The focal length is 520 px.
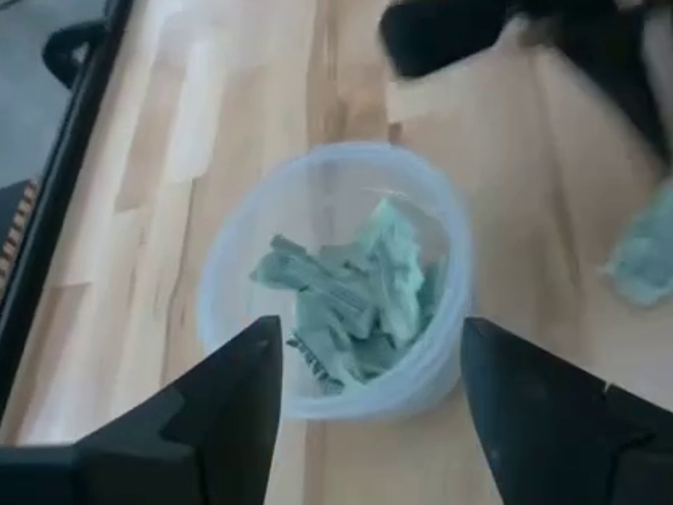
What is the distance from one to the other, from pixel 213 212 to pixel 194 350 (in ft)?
0.31

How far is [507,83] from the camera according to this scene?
0.29 meters

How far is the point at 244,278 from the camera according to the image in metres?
0.21

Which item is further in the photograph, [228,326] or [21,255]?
[21,255]

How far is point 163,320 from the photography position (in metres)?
0.32

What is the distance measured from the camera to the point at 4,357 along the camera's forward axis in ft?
1.15

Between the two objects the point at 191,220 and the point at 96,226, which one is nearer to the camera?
the point at 191,220

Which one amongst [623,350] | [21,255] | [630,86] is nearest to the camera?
[630,86]

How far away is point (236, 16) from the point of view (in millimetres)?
435

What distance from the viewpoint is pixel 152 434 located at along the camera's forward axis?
0.06m

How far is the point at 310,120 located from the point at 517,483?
0.29 meters

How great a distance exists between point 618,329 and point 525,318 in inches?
1.44

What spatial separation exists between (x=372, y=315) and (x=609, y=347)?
98 mm

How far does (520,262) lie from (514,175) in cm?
4.9

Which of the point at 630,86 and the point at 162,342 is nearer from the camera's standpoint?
the point at 630,86

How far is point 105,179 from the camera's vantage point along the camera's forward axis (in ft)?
1.35

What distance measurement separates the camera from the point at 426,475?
221mm

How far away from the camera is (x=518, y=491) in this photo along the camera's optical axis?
82 mm

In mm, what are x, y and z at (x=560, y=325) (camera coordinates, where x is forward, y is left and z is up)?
(225, -96, -31)

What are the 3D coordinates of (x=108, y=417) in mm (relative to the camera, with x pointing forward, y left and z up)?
(304, 134, -97)

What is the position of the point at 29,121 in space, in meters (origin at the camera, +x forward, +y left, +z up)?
(2.260, 1.357, 0.577)

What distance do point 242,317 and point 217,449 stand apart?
14.9 centimetres

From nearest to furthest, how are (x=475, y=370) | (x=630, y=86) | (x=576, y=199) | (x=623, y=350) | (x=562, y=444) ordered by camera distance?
(x=562, y=444) → (x=475, y=370) → (x=630, y=86) → (x=623, y=350) → (x=576, y=199)
